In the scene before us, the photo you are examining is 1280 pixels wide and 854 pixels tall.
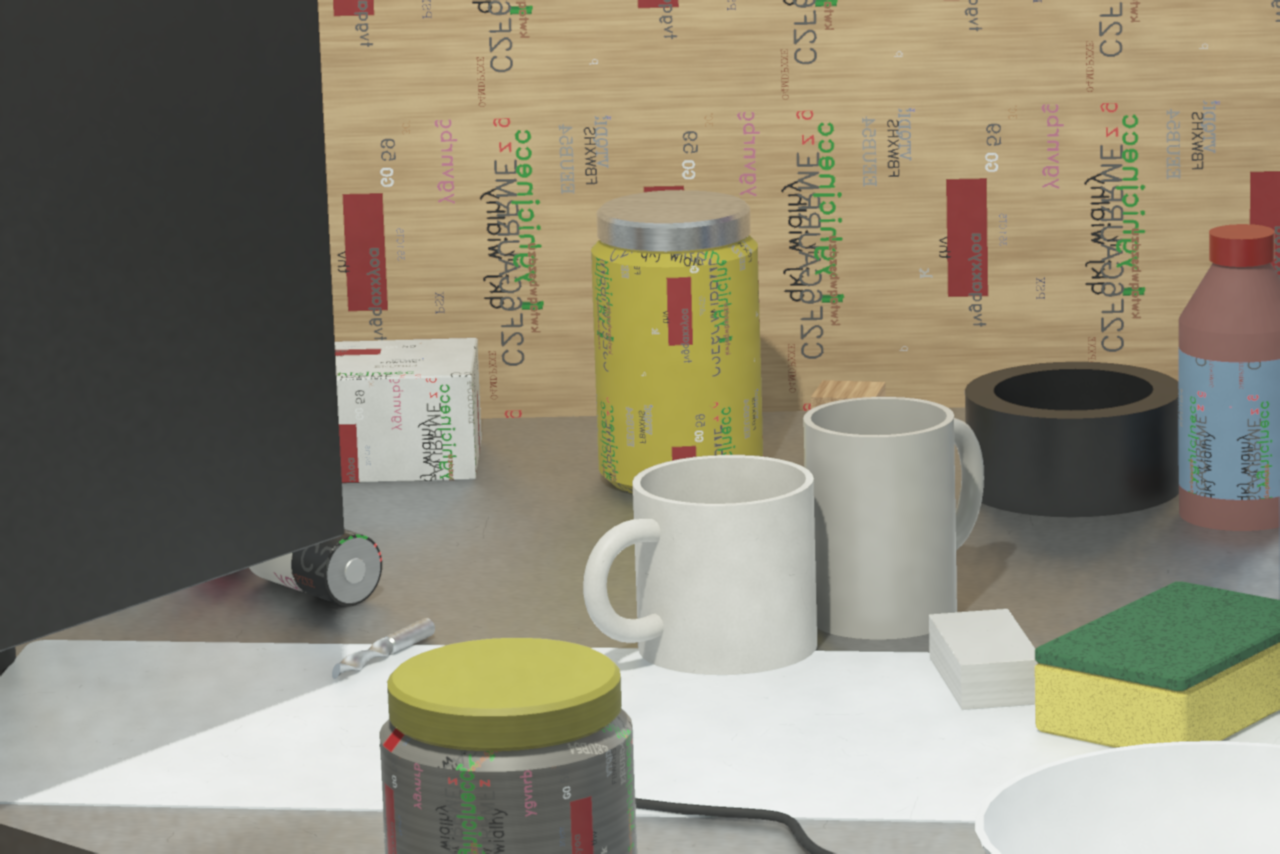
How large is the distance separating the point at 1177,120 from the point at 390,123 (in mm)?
399

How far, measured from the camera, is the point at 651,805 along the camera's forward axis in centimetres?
194.8

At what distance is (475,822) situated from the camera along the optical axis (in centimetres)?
163.3

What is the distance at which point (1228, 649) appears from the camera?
2007mm

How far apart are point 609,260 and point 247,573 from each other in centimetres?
23.3

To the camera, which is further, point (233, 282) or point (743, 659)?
point (743, 659)

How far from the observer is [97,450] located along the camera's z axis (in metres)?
1.938

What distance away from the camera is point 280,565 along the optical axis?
2233mm

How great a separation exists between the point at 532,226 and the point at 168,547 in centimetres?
59.3

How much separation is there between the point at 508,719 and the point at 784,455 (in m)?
0.824

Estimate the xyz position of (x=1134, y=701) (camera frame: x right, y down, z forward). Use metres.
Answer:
(0.198, 0.110, 1.990)

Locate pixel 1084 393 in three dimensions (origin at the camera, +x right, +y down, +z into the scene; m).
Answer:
(0.215, -0.016, 2.396)

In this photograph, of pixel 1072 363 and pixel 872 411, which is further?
pixel 1072 363

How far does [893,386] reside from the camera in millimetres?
2551

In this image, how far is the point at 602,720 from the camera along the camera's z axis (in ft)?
5.396

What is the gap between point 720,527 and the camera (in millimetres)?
2091
